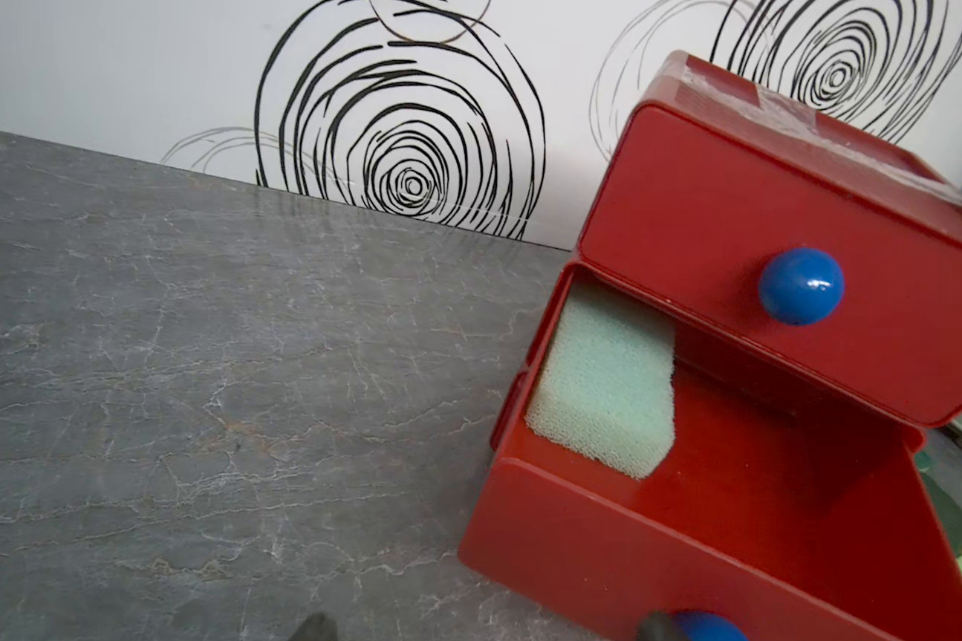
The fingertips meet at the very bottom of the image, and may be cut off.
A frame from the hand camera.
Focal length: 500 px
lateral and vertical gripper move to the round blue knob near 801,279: 12 cm to the right / 2 cm up
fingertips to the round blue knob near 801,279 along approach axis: 12 cm
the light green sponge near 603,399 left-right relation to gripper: right
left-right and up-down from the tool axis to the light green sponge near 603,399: 6 cm to the right / 5 cm down
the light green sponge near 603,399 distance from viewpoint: 25 cm
